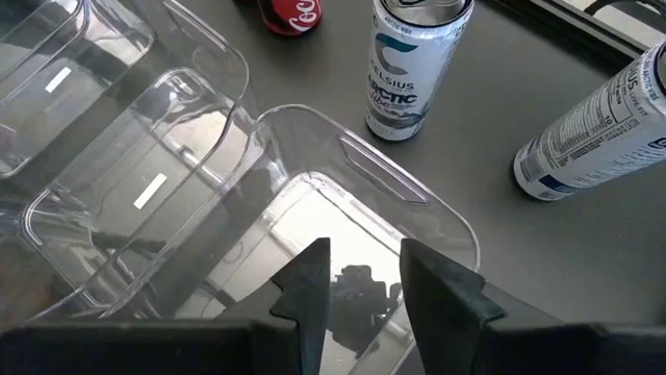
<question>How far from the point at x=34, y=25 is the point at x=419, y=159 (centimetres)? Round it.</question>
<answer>47</answer>
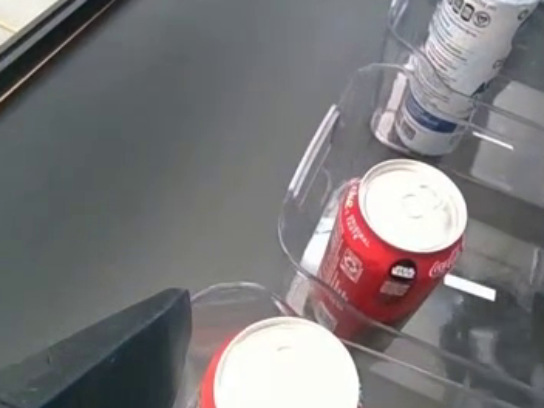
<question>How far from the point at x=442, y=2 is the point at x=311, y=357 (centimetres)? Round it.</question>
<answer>26</answer>
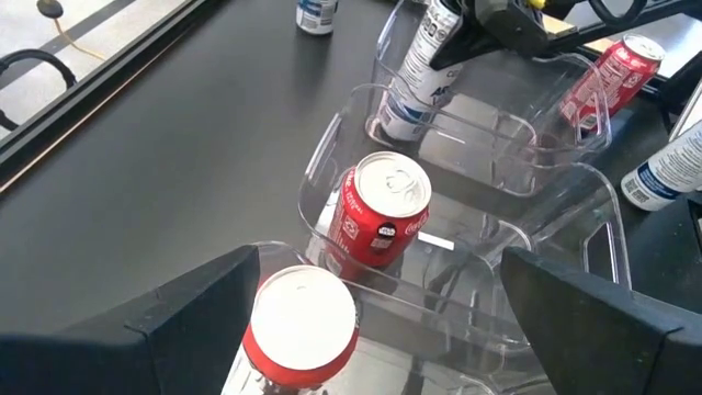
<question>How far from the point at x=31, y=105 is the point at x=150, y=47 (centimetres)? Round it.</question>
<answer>130</answer>
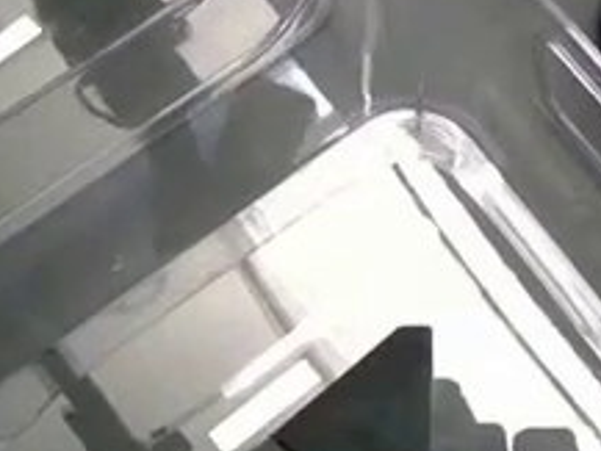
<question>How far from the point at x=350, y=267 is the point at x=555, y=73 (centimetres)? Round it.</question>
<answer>11</answer>
